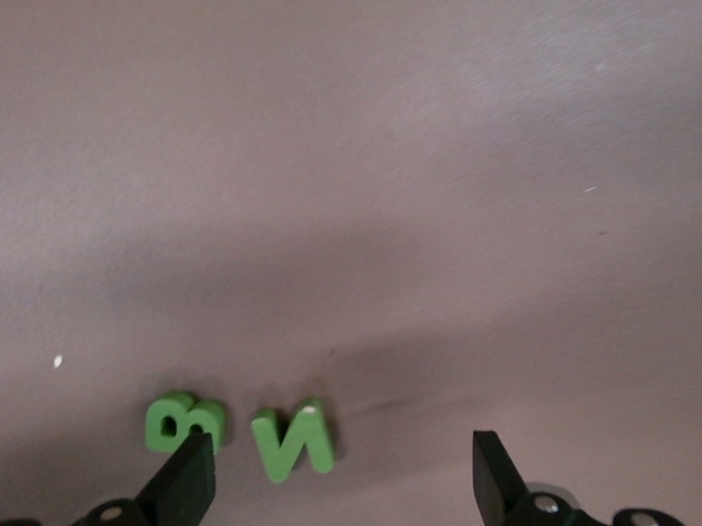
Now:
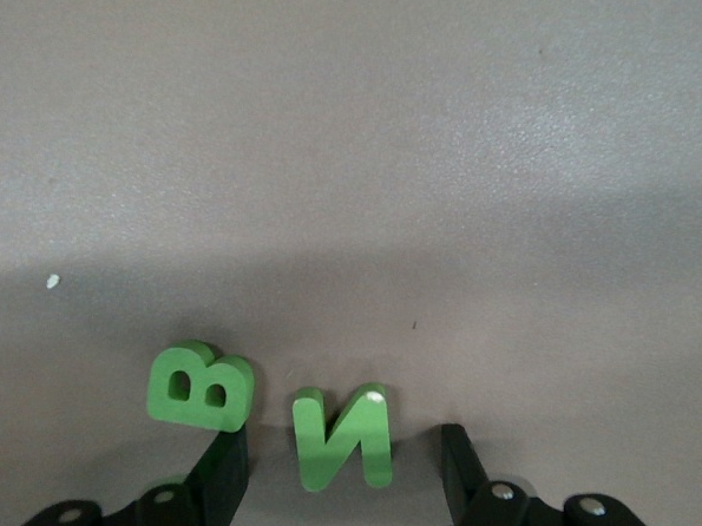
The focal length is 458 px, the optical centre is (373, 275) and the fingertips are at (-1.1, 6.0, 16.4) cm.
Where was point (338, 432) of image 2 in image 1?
[288, 438]
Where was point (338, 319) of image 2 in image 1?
[275, 356]
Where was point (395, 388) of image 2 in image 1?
[327, 398]
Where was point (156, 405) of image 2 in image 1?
[153, 440]
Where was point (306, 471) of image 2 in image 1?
[269, 469]
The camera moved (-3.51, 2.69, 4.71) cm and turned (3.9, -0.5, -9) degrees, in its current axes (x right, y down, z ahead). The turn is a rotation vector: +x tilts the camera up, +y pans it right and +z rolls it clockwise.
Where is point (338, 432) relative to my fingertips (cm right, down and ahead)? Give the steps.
In image 1: (288, 438)
Lens distortion: small
Corrected for the turn = (288, 438) rotated by (-3.9, 0.5, 9) degrees = (262, 458)
Disparity in x = 262 - 338 = -76 px
Pixels from centre = 262 - 373 = -111 px
Depth = (focal length × move right - pixels from centre × move ahead) / disparity = (458 × (-3.51) - (-111) × 4.71) / (-76) = (-1607.58 - (-522.81)) / (-76) = -1084.77 / (-76) = 14.3 cm
Right of the camera = (x - centre x) × depth / focal length = (338 - 373) × 14.3 / 458 = -1.1 cm
Down from the camera = (y - centre y) × depth / focal length = (432 - 275) × 14.3 / 458 = 4.9 cm
From the fingertips = (right, down, depth) - fingertips = (-1.1, 4.9, 14.3) - (-1.1, 6.0, 16.4) = (0.0, -1.1, -2.1) cm
Is that point where the fingertips would close? maybe
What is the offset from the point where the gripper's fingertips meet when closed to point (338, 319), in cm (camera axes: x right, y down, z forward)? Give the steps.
In image 1: (275, 356)
Lens distortion: small
Corrected for the turn = (275, 356) rotated by (-3.9, 0.5, 9) degrees = (264, 372)
Disparity in x = 264 - 338 = -74 px
Pixels from centre = 264 - 373 = -109 px
Depth = (focal length × move right - pixels from centre × move ahead) / disparity = (458 × (-3.51) - (-109) × 4.71) / (-74) = (-1607.58 - (-513.39)) / (-74) = -1094.19 / (-74) = 14.8 cm
Right of the camera = (x - centre x) × depth / focal length = (338 - 373) × 14.8 / 458 = -1.1 cm
Down from the camera = (y - centre y) × depth / focal length = (319 - 275) × 14.8 / 458 = 1.4 cm
From the fingertips = (right, down, depth) - fingertips = (-1.1, 1.4, 14.8) - (-1.1, 6.0, 16.4) = (0.0, -4.6, -1.6) cm
Is that point where the fingertips would close? no
